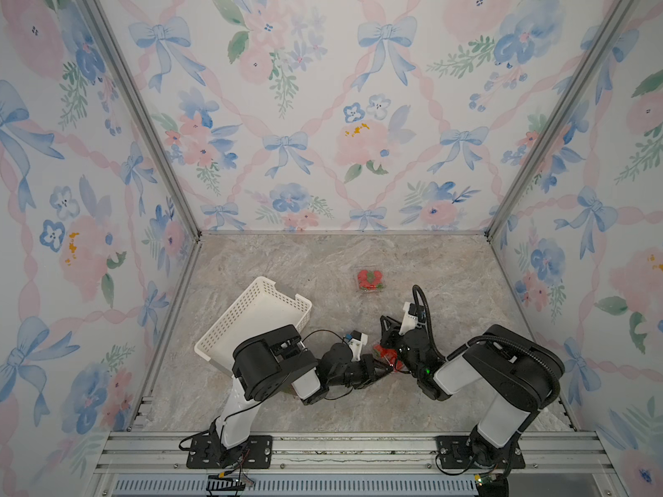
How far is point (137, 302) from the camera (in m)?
0.914
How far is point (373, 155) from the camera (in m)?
1.020
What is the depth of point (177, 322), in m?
0.997
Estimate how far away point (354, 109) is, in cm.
90.7
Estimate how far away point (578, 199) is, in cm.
84.6
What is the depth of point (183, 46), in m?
0.777
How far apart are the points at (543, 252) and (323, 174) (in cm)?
75.9
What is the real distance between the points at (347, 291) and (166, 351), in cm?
59.7
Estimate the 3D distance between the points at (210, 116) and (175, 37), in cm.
19.8
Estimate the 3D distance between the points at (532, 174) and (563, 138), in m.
0.139
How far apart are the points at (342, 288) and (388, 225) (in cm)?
35.6
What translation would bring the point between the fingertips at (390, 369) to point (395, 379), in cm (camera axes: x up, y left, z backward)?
-3.2, -1.6, -1.0
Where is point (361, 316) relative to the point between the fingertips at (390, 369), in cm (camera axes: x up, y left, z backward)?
12.5, 6.4, -13.9
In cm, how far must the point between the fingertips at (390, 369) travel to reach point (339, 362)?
21.7
